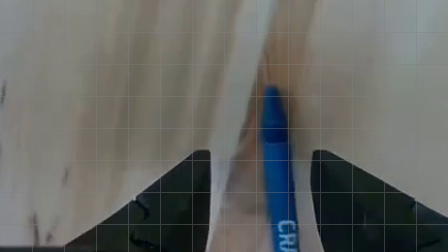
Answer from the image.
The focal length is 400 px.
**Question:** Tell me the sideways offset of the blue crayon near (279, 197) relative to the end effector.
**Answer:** 0.4 cm to the right.

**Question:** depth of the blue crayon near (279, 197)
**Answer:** ~11.3 cm.

